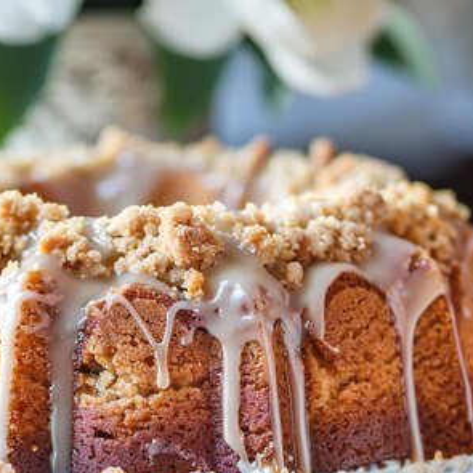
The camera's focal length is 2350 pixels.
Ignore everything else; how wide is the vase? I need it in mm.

75 mm

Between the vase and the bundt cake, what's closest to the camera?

the bundt cake

